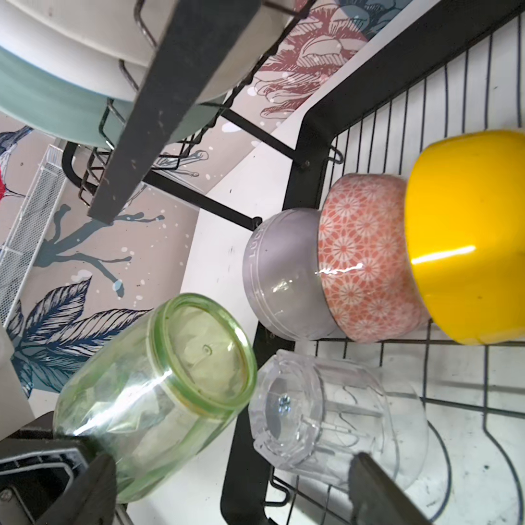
If the pink-patterned bowl at (376, 307) were slid straight up to the top edge of the photo, would it still be in the left half? Answer: no
Suppose a robot must pull the black dish rack at (412, 94), not push it, so it ends up further off-centre in the image. Which side of the black dish rack at (412, 94) should the gripper hold, left or right? Answer: right
If the gripper is at the image centre, which way, right or left, must it move in the image to reach the glossy yellow bowl at (514, 209)? Answer: right
